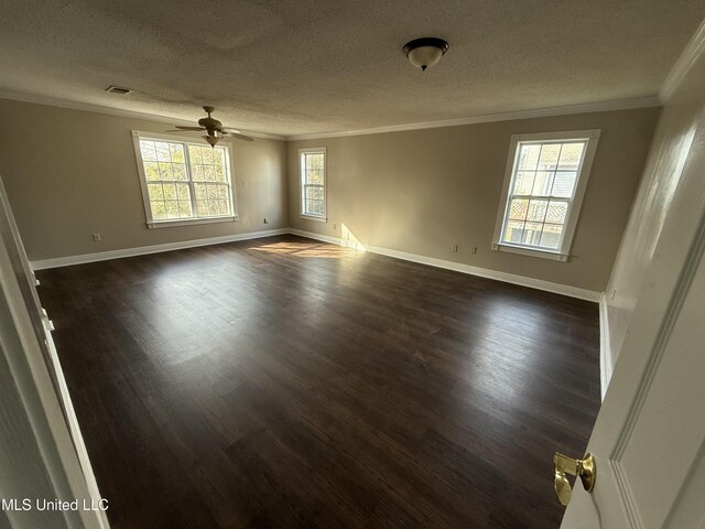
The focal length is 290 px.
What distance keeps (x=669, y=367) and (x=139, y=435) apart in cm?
227

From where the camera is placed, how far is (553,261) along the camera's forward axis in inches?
158

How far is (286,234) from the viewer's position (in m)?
7.53

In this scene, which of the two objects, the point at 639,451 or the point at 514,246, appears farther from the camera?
the point at 514,246

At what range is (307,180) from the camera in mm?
6980

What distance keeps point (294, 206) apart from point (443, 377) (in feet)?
19.8

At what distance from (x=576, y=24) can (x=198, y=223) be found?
614cm

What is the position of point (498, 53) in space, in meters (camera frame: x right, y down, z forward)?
(1.08, -1.56, 2.13)

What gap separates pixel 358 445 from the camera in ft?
5.39

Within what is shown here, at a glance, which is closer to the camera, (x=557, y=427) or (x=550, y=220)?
(x=557, y=427)

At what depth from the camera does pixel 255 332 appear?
9.13 feet

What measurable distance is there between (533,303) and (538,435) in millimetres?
2332

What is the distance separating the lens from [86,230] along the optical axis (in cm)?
454

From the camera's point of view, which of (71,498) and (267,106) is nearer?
(71,498)

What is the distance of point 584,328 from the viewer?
3.07 m

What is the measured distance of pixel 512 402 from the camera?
200 centimetres

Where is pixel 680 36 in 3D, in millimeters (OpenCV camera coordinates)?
(2070, -1437, 1814)

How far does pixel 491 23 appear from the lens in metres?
1.75

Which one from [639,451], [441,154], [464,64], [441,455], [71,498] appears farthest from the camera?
[441,154]

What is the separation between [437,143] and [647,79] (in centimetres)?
250

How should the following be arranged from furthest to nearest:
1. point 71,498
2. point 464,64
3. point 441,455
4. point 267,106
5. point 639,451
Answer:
point 267,106 → point 464,64 → point 441,455 → point 639,451 → point 71,498

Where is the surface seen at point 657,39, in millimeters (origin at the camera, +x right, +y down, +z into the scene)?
(1972, -1458, 1859)

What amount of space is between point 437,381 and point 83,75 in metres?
4.38
